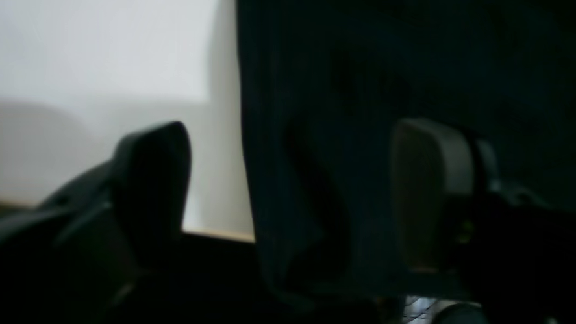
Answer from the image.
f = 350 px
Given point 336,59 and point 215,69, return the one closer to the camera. point 336,59
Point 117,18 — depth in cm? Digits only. 17.2
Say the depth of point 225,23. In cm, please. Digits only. 16.8
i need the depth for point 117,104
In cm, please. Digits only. 17.7
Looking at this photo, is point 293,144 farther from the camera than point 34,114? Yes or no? No
